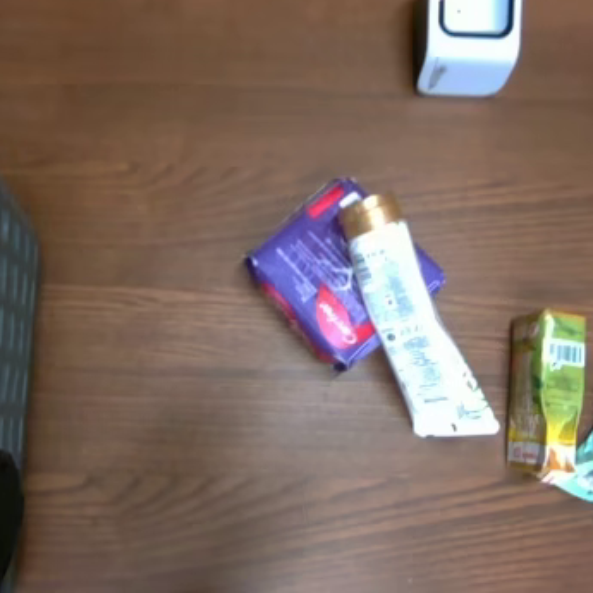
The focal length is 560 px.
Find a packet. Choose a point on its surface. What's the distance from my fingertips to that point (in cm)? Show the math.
Where the fingertips would meet: at (298, 482), depth ≈ 9.5 cm
Packet: at (549, 332), depth ≈ 46.4 cm
Forward = object depth - fingertip depth = 46.4 - 9.5 = 36.9 cm
Right of the fingertips ≈ 20.5 cm
Down from the fingertips ≈ 0.6 cm
Straight-line distance = √(forward² + right² + down²) = √(36.9² + 20.5² + 0.6²) = 42.2 cm
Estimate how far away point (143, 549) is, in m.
0.454
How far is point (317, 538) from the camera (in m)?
0.467
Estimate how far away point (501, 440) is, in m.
0.497
